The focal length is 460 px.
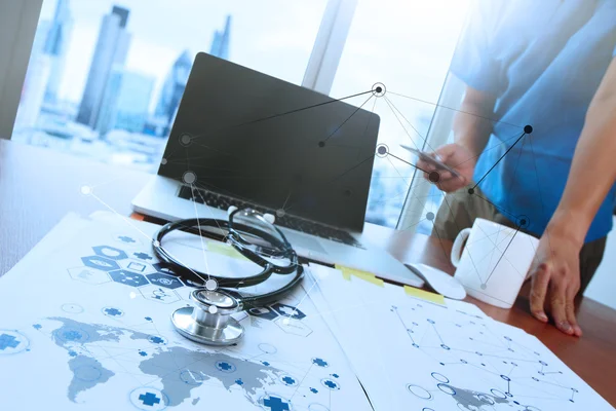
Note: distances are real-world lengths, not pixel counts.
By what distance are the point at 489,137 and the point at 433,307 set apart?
196 mm

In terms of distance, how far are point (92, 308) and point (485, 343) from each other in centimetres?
30

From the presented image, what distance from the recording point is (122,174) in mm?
536

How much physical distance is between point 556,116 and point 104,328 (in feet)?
2.29

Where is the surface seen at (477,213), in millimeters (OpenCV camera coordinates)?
(188, 9, 510)

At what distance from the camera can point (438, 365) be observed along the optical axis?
12.1 inches

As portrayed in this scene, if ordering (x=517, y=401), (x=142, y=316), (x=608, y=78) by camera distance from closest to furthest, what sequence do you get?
(x=142, y=316)
(x=517, y=401)
(x=608, y=78)

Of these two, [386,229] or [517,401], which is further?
[386,229]

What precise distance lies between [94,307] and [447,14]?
71 cm

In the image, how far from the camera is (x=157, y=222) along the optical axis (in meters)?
0.42

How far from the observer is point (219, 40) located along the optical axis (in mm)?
700

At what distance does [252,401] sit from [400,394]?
0.30 feet

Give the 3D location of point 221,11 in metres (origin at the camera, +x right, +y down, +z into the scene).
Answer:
(-0.17, -0.37, 0.88)

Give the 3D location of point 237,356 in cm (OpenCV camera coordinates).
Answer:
(-4, 8, 23)

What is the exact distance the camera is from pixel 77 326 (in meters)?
0.21

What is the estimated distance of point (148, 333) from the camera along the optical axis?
227 millimetres

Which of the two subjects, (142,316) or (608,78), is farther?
(608,78)

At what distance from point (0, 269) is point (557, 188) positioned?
2.05 ft

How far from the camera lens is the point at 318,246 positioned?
48 cm

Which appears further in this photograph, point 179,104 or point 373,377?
point 179,104

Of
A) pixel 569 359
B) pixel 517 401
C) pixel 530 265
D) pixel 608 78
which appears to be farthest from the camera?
pixel 608 78

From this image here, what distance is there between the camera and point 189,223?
40cm

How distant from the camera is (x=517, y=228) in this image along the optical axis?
0.49 m
